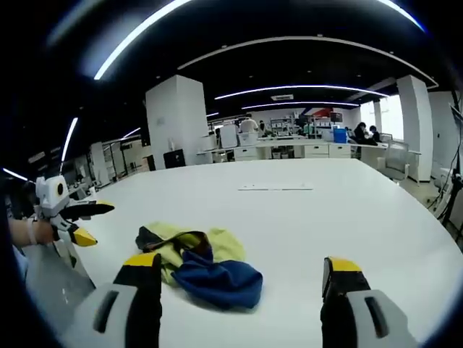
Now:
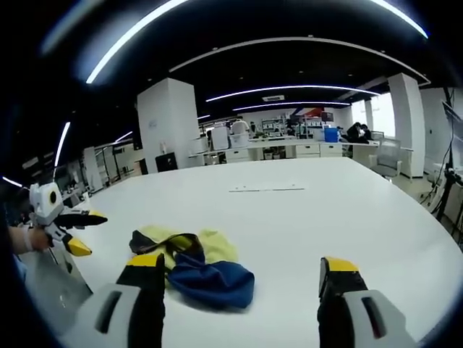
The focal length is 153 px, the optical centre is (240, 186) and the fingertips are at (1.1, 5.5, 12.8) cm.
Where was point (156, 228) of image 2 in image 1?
[163, 225]
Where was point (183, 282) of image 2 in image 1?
[190, 280]
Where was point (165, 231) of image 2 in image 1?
[172, 228]
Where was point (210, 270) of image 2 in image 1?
[218, 268]
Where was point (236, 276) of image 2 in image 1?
[245, 276]
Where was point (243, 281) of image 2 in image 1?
[251, 281]
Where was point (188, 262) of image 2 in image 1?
[196, 260]
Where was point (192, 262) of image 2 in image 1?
[199, 261]
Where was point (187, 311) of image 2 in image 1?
[193, 310]
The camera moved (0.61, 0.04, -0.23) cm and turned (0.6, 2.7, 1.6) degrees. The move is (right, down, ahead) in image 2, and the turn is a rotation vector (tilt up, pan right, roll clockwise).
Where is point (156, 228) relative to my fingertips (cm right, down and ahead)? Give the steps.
Same point in image 1: (163, 225)
Lens distortion: too large to triangulate
Depth: about 28.5 cm
Right of the camera: about -18.1 cm
Down from the camera: about 9.1 cm
Offset = (right, down, depth) - fingertips = (-18.1, 9.1, 28.5) - (1.1, 5.5, 12.8) = (-19.2, 3.6, 15.7) cm
If I closed now, would that point be between the fingertips? no
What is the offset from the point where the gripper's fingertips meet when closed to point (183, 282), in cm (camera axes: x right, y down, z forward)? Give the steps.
Same point in image 1: (190, 280)
Lens distortion: too large to triangulate
Depth: about 18.2 cm
Right of the camera: about -8.4 cm
Down from the camera: about 14.2 cm
Offset = (right, down, depth) - fingertips = (-8.4, 14.2, 18.2) - (1.1, 5.5, 12.8) = (-9.5, 8.7, 5.4) cm
If I closed now, would that point be between the fingertips? no
